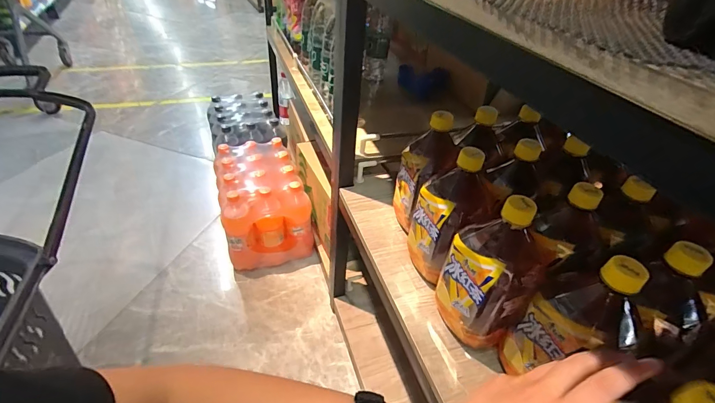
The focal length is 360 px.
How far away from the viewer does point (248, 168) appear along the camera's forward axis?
1.040 m

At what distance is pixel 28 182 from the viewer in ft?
4.611

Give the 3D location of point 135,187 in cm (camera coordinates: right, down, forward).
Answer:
(-86.4, -5.5, 141.3)

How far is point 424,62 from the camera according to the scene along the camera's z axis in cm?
130.3

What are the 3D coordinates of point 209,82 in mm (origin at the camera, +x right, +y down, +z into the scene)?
(-1005, -808, 2464)

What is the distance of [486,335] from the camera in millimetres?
431

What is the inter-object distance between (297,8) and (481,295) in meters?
1.048

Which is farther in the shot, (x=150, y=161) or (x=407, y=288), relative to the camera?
(x=150, y=161)

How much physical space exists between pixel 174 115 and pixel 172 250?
3.449 ft

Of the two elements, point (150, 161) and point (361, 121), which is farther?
point (150, 161)

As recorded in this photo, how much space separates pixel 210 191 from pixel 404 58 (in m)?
0.895

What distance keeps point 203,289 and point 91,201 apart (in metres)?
0.684

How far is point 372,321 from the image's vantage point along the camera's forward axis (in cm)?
87.4

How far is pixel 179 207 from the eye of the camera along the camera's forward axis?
1326 millimetres

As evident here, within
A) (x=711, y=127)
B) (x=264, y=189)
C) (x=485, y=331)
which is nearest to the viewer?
(x=711, y=127)

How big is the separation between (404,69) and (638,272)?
35.15 inches

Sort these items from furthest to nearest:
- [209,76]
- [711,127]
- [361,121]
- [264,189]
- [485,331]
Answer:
[209,76]
[264,189]
[361,121]
[485,331]
[711,127]

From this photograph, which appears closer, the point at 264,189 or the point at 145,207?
the point at 264,189

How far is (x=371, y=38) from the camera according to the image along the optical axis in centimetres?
102.2

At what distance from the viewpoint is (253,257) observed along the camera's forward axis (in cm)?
104.5

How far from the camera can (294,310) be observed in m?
0.970

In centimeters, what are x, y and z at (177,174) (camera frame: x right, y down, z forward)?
(-73.7, -11.2, 148.8)

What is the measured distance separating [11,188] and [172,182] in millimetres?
572
